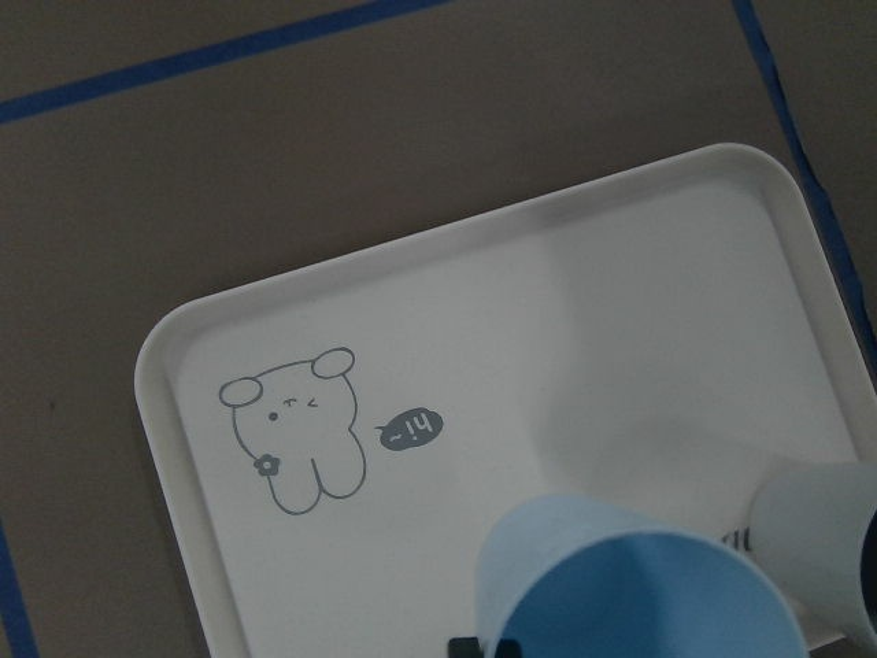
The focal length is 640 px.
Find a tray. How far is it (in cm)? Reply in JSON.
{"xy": [452, 343], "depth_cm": 28.7}
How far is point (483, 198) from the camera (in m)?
0.30
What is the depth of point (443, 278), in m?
0.29
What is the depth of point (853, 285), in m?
0.31
